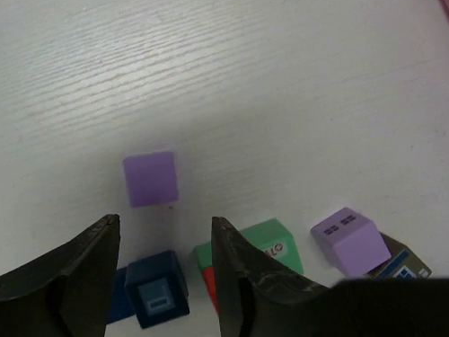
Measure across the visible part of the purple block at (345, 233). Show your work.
Physical size: about 4.0 cm
Opposite edges: (334, 214), (368, 270)
Size in pixels = sqrt((368 - 334)^2 + (270 - 214)^2) = 66 px
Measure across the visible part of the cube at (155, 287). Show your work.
Physical size: about 3.9 cm
Opposite edges: (146, 257), (166, 320)
Size in pixels = sqrt((166 - 146)^2 + (320 - 257)^2) = 66 px
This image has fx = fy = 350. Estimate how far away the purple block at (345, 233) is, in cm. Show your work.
Depth = focal length * physical size / size in pixels = 350 * 4.0 / 66 = 21.2 cm
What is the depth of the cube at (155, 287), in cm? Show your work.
Depth = focal length * physical size / size in pixels = 350 * 3.9 / 66 = 20.7 cm
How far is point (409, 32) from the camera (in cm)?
21.7
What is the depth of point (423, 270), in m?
0.221
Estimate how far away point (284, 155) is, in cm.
22.9
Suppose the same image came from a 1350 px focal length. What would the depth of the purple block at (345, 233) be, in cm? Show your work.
Depth = focal length * physical size / size in pixels = 1350 * 4.0 / 66 = 81.8 cm
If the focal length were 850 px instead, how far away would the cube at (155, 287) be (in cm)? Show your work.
Depth = focal length * physical size / size in pixels = 850 * 3.9 / 66 = 50.2 cm
